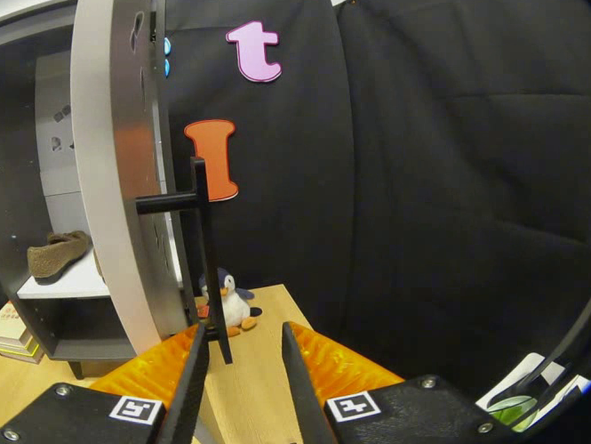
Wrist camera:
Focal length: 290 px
Input: How far off is the wooden counter at pixel [251, 399] from whoever took this picture, in cm?
Output: It's roughly 50.7 cm from the lens.
Input: The surface at [458, 100] and the white shelf at pixel [64, 286]: distance, in cm?
Output: 106.2 cm
Input: Tell me which of the surface at [43, 228] and the white shelf at pixel [64, 286] is more distant from the lens.
Output: The farther one is the surface at [43, 228].
Input: I'm wondering how far the surface at [352, 102] is from the wooden counter at pixel [251, 399]. I need it in cm.
Output: approx 110.8 cm
Input: The surface at [458, 100] is how far from the camera, in cm?
Output: Its depth is about 66.4 cm.
Input: Depth check: which is nearer the camera, the surface at [379, 74] or the surface at [361, 149]?
Output: The closer one is the surface at [379, 74].
Input: Give me the depth of the surface at [317, 189]. I need it in cm.
Output: 103.1 cm.
